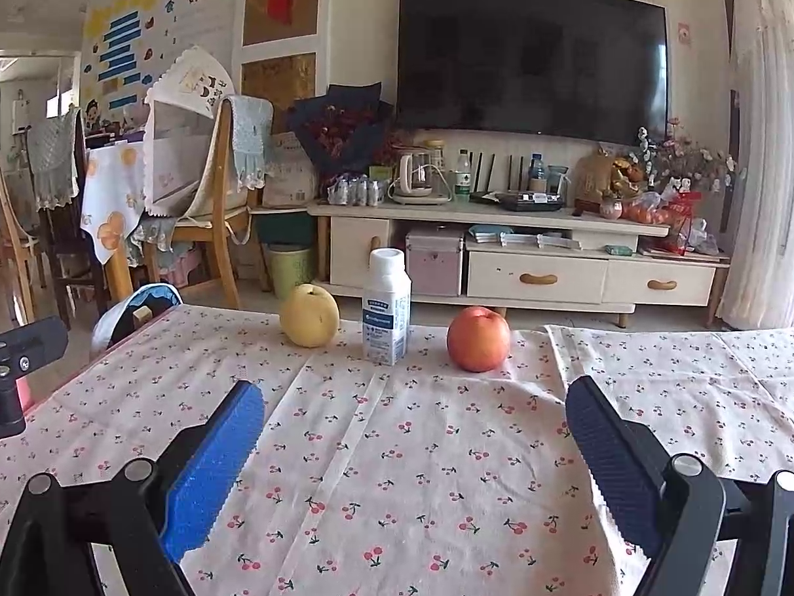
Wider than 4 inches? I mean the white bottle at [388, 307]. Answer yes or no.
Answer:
no
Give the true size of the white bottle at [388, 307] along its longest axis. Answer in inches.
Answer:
approximately 5.6 inches
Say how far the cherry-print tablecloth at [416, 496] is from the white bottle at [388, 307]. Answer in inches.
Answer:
approximately 8.8 inches
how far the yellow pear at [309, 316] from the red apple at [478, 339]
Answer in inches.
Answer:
approximately 8.3 inches
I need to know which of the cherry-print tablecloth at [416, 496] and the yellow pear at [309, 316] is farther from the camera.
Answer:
the yellow pear
